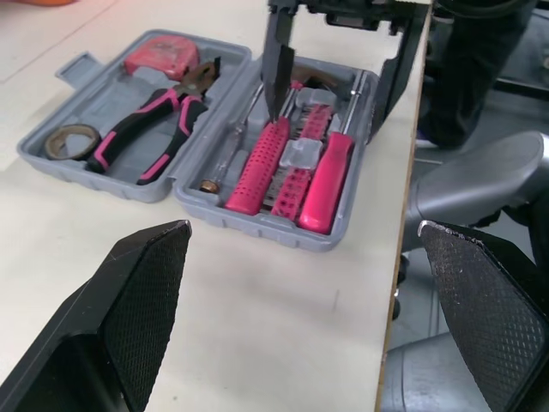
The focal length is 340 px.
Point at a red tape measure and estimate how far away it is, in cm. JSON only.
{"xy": [162, 56], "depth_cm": 31.9}
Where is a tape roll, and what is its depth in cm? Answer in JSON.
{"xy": [69, 141], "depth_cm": 26.0}
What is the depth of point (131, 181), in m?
0.24
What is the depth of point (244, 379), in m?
0.17
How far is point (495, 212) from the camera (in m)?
0.40
